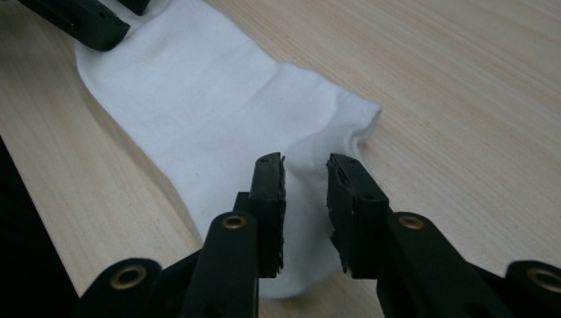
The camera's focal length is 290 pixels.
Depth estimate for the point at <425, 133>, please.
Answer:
13.7 cm
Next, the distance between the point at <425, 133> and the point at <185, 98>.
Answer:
11.9 cm
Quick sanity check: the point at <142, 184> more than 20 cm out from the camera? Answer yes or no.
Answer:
no
